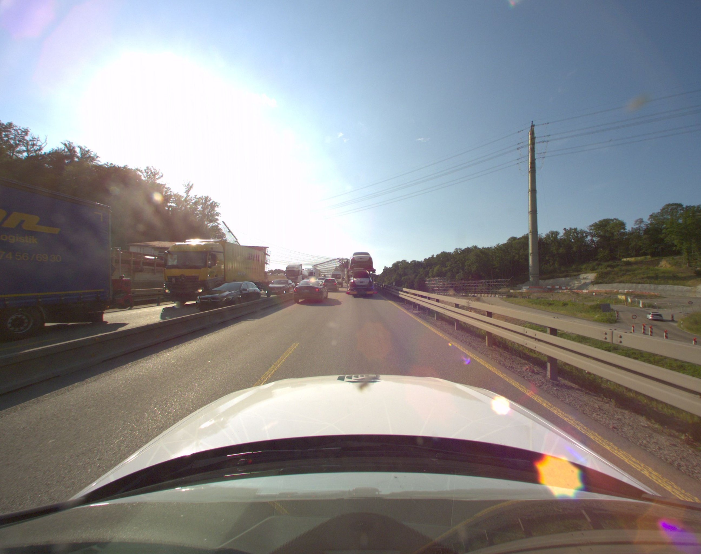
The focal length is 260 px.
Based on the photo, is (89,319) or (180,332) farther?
(89,319)

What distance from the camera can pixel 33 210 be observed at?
23.0 feet

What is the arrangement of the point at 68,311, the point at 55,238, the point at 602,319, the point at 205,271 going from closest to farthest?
the point at 55,238
the point at 68,311
the point at 205,271
the point at 602,319

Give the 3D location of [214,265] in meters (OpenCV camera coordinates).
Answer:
(-8.24, -0.58, 15.34)

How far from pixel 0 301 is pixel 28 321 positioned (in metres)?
0.88

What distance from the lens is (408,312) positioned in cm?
1160

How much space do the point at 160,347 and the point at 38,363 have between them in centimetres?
206

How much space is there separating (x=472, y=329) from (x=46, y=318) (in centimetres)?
1261

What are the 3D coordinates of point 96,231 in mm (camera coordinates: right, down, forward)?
(-8586, -1432, 8710)

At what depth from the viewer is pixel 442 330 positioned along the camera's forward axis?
24.4 ft

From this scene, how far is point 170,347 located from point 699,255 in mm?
68783

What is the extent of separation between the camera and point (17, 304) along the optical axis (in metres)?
6.66

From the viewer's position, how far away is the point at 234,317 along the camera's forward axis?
10164mm

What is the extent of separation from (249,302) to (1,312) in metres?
6.61

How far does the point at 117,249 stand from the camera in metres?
10.5

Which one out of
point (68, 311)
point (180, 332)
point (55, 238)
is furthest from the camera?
point (68, 311)

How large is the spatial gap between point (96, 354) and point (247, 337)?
278 centimetres

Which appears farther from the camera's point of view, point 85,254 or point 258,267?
point 258,267

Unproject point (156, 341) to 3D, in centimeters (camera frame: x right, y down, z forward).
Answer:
(-467, 153, 615)

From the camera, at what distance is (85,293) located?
328 inches

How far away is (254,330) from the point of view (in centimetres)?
791

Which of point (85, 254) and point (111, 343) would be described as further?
point (85, 254)

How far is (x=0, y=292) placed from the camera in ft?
20.8
